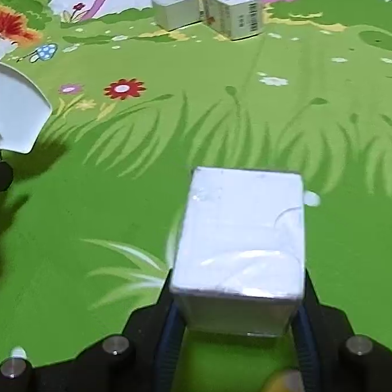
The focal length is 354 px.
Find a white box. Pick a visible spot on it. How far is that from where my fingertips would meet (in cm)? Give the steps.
Where the fingertips would meet: at (241, 283), depth ≈ 12.9 cm
White box: at (243, 241), depth ≈ 9.0 cm
Ahead = object depth - fingertip depth = 9.0 - 12.9 = -3.9 cm
Right of the fingertips ≈ 0.0 cm
Down from the fingertips ≈ -2.2 cm
Straight-line distance = √(ahead² + right² + down²) = √((-3.9)² + 0.0² + (-2.2)²) = 4.5 cm
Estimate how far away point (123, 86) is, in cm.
28.6
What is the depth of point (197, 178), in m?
0.104
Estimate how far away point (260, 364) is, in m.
0.135
